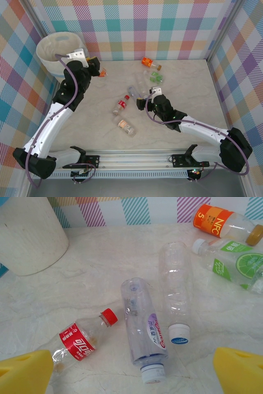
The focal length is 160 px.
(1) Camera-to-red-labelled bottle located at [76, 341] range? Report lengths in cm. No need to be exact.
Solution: 25 centimeters or so.
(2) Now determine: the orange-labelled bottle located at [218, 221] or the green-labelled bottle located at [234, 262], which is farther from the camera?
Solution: The more distant is the orange-labelled bottle.
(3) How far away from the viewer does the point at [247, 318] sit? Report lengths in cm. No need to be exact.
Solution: Depth: 27 centimeters.
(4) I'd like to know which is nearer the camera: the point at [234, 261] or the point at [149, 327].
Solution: The point at [149, 327] is closer to the camera.
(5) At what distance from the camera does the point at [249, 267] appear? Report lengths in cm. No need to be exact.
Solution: About 26 centimeters.
